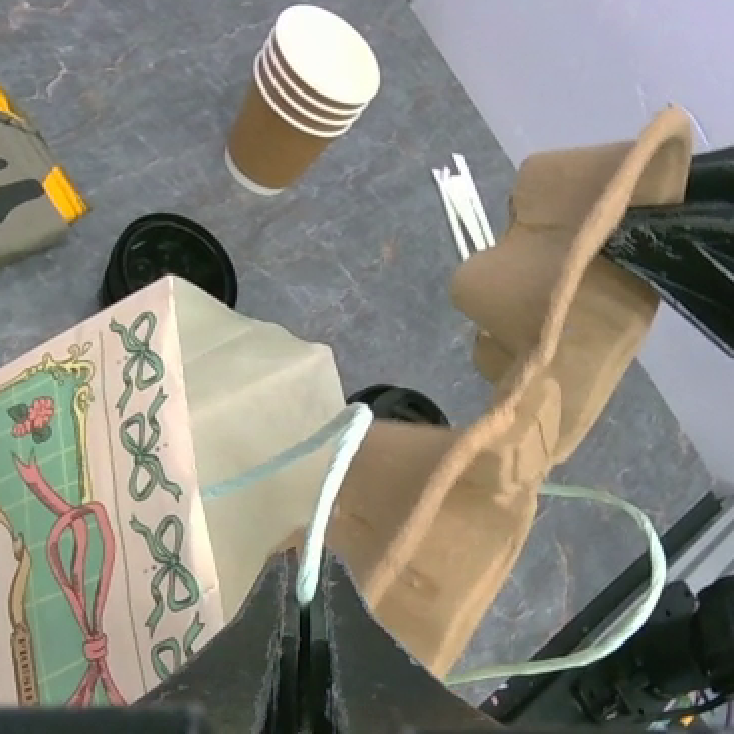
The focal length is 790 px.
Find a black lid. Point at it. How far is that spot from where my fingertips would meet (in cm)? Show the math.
Where the fingertips would meet: at (306, 566), depth: about 14.9 cm
Black lid: at (157, 244), depth: about 54.4 cm
Ahead = object depth - fingertip depth = 54.4 - 14.9 = 39.5 cm
Right of the fingertips: about -10.7 cm
Down from the fingertips: about -17.3 cm
Straight-line distance = sqrt(ahead^2 + right^2 + down^2) = sqrt(39.5^2 + (-10.7)^2 + (-17.3)^2) = 44.4 cm
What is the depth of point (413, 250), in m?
0.76
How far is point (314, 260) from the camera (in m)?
0.68
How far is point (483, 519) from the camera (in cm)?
27.2
